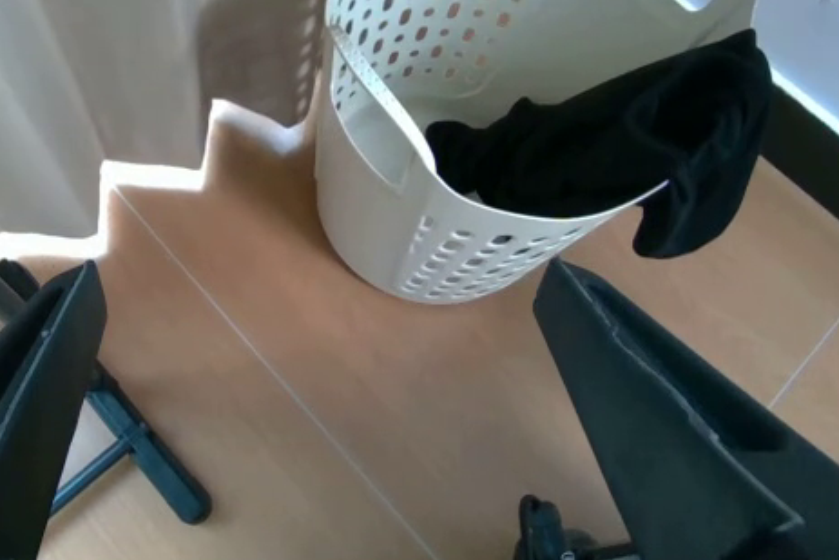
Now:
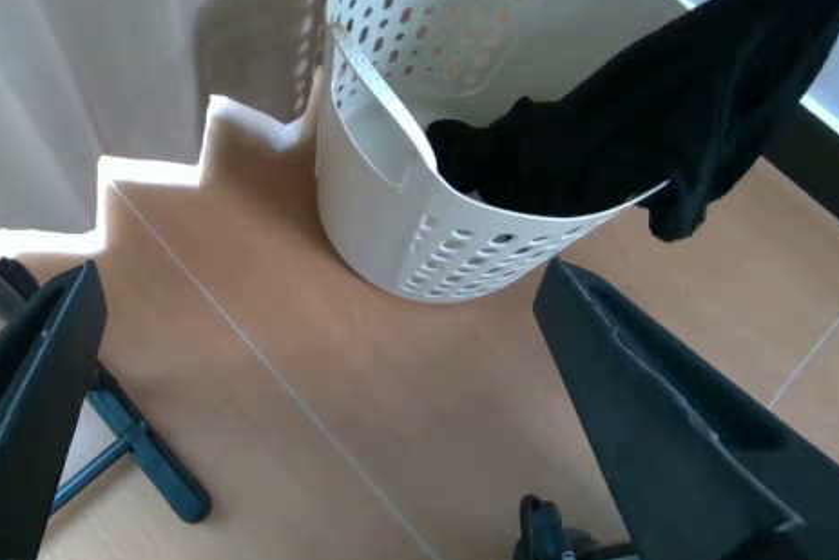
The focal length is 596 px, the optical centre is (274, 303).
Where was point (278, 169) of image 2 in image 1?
[279, 172]
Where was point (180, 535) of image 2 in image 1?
[180, 536]
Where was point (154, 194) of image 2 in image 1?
[156, 198]
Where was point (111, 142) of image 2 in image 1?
[114, 146]
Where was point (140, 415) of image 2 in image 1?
[140, 416]
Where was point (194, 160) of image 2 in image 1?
[197, 164]
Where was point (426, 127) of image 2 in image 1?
[425, 129]
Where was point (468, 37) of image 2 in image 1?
[467, 38]
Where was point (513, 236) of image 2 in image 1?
[512, 237]
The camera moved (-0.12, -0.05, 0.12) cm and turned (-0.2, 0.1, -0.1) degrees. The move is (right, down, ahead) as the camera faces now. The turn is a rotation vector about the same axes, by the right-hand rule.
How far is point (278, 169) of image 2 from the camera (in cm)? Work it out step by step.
Same point in image 1: (279, 172)
Lens distortion: small
With the camera's turn undone = (279, 172) rotated by (0.2, -0.1, 0.1) degrees = (278, 170)
Parallax in y = 170 - 169 = 1 px, too small to triangulate
Estimated depth ≈ 88.0 cm
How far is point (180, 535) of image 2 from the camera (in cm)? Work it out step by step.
Same point in image 1: (180, 536)
Lens distortion: small
With the camera's turn undone = (180, 536) rotated by (0.2, -0.1, 0.1) degrees = (179, 534)
Parallax in x = 179 - 180 = -1 px, too small to triangulate
Estimated depth ≈ 69.7 cm
